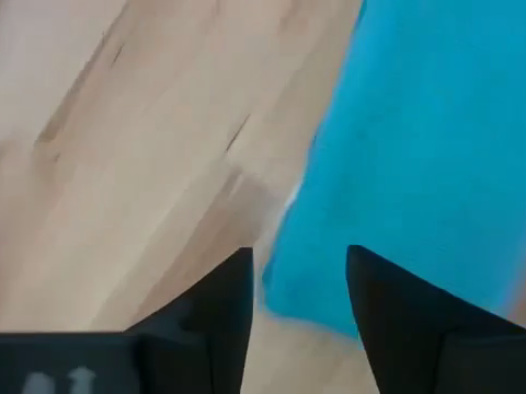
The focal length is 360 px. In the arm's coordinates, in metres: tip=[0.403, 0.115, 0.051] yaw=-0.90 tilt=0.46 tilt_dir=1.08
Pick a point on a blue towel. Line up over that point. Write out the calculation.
Blue towel: pixel (443, 136)
Where the gripper would land: (310, 250)
Gap right in the image ≈ 0.058 m
Gap up in the image ≈ 0.051 m
Image right, in the arm's axes = (cos(yaw), sin(yaw)) = (cos(-0.90), sin(-0.90)) = (0.622, -0.783)
Image up, in the arm's axes = (-sin(yaw), cos(yaw)) = (0.783, 0.622)
Move = gap right × image right + gap up × image up = 0.058 × (0.622, -0.783) + 0.051 × (0.783, 0.622) = (0.076, -0.014) m
Target = tip + move = (0.403, 0.115) + (0.076, -0.014) = (0.479, 0.101) m
Distance to move = √(0.076² + (-0.014)²) = 0.077 m
Lined up before moving (within 0.02 m)? 0.077 ≥ 0.02, so no
